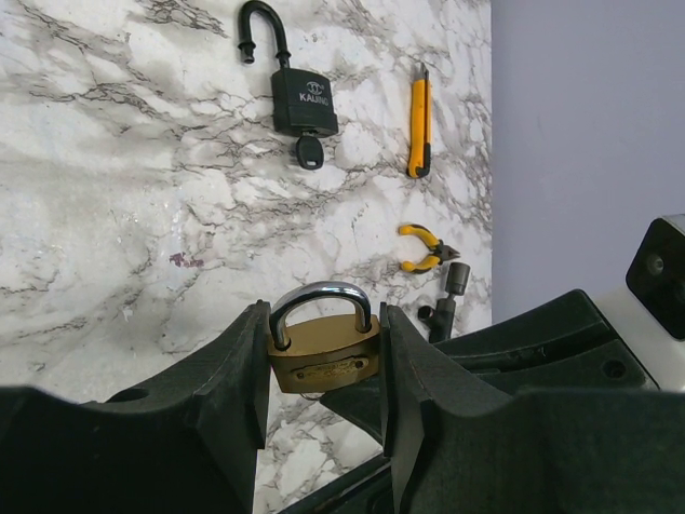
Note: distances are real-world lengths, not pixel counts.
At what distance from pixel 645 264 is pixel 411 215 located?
0.35 meters

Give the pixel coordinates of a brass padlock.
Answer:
(323,364)

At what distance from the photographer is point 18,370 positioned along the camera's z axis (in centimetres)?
21.4

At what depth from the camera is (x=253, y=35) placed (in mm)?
334

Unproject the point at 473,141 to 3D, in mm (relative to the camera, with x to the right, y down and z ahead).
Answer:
(212, -186, 683)

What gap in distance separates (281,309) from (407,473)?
0.198 ft

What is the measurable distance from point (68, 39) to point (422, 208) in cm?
40.7

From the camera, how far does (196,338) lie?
11.51 inches

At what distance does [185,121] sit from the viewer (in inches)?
11.34

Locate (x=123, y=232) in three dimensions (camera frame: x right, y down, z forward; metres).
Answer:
(-0.132, -0.015, 0.256)

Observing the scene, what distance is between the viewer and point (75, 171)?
0.23 metres

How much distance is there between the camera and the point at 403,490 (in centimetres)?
7.9

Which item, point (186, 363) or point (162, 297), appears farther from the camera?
point (162, 297)

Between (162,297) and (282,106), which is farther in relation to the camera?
(282,106)

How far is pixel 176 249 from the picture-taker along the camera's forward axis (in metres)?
0.28

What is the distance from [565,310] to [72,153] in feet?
0.87

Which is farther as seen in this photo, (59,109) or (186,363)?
(59,109)

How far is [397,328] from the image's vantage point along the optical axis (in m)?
0.12
